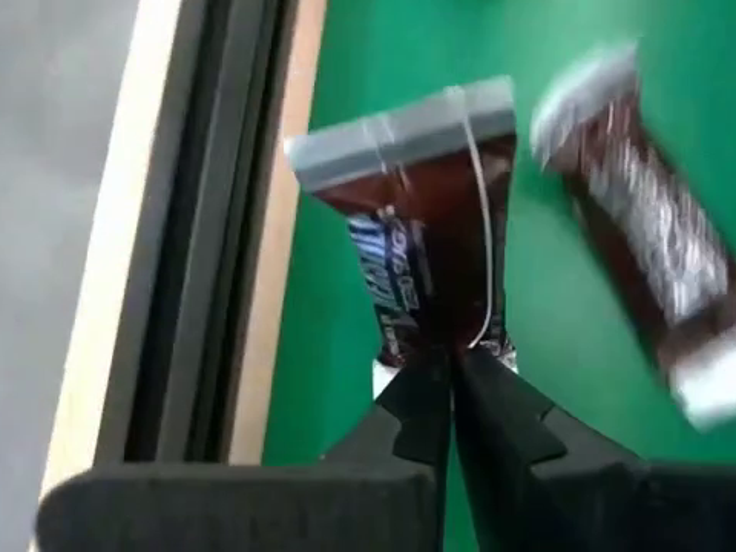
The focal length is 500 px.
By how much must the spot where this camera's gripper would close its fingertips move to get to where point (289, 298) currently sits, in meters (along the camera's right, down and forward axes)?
(-0.036, -0.015, 0.001)

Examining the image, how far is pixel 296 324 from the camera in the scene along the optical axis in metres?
0.108

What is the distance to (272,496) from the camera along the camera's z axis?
36 mm

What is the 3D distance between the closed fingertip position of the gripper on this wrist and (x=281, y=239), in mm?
47

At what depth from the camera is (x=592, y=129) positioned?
0.098 meters

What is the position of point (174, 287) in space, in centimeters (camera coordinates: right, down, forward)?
(-3.9, 0.2, 10.5)

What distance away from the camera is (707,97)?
9.9 cm

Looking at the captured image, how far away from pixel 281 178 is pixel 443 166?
4.9cm

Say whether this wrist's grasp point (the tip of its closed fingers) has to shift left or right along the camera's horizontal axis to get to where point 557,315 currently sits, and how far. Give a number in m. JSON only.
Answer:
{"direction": "right", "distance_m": 0.020}

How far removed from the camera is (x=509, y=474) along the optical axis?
2.44 inches

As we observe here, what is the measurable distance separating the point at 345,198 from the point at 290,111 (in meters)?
0.044

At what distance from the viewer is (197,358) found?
106mm

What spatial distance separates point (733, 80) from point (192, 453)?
5.46 inches

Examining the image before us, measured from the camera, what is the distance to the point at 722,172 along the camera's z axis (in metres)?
0.097

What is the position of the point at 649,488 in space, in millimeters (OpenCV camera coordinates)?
(20, 15, 33)

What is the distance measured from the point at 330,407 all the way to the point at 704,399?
7.4 centimetres

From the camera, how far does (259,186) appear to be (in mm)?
113

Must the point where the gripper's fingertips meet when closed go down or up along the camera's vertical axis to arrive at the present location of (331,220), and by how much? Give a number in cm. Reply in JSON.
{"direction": "up", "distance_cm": 3.2}

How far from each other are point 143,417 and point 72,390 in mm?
14

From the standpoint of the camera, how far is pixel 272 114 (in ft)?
0.377

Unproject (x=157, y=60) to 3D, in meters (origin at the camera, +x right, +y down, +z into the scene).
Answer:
(-0.044, -0.045, 0.107)
